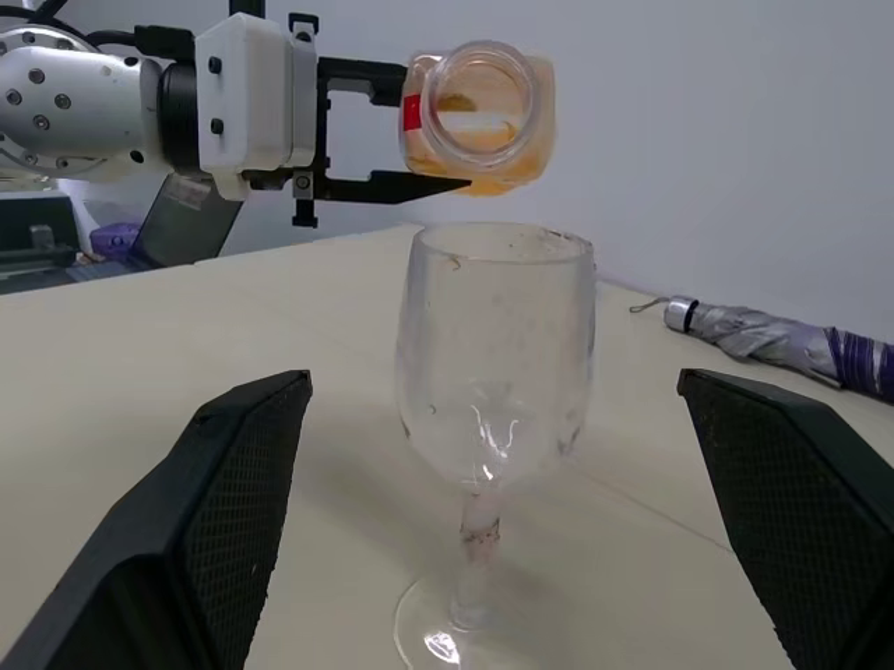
Find the true width of the drink. Round it. -> 0.06m.
